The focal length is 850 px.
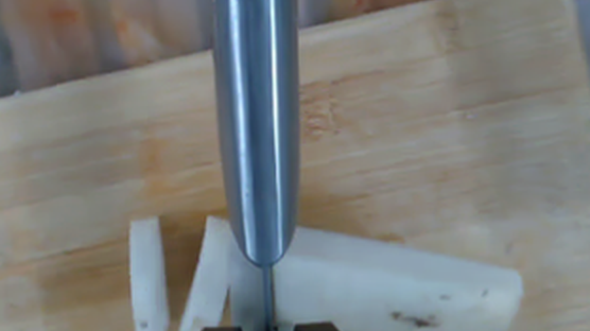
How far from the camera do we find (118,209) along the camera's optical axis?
11.94 inches

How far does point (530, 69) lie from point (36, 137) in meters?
0.174

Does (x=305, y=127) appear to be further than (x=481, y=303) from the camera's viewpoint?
Yes

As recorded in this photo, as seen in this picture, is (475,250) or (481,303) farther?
(475,250)

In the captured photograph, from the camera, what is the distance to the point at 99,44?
0.312 meters

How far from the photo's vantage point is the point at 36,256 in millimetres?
307

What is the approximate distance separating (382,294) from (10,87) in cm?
15.9

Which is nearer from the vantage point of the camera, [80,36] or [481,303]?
[481,303]

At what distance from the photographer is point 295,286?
0.841ft

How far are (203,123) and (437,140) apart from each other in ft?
0.268

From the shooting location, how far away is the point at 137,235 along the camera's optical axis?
294 millimetres

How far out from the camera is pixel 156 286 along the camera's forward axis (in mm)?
287

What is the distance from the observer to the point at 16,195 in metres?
0.304

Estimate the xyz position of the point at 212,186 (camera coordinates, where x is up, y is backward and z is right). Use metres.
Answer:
(-0.007, -0.301, -0.029)

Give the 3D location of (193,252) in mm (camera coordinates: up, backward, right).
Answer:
(-31, -304, -36)

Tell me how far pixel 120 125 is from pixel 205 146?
0.102 ft

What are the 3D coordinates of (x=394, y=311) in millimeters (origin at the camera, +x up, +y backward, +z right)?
(-43, -259, 30)

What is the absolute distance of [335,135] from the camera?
0.975 feet

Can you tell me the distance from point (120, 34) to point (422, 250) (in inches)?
5.28

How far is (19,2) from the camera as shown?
31.0 cm
